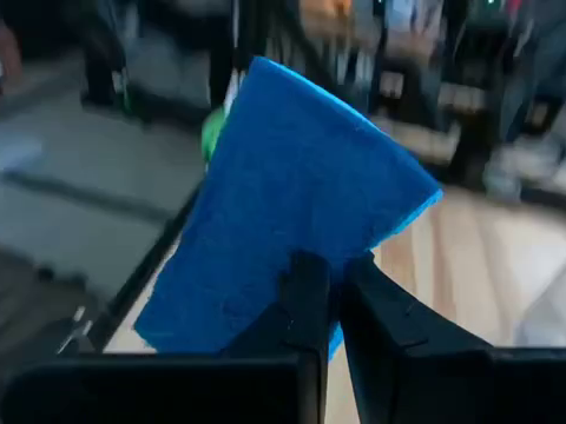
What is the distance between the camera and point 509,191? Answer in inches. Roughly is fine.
Maybe 23 in.
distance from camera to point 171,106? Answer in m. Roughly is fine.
Roughly 0.67 m from the viewpoint.
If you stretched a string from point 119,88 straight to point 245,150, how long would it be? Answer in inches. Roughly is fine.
Around 25 in.
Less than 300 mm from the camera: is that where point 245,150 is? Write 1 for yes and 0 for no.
1
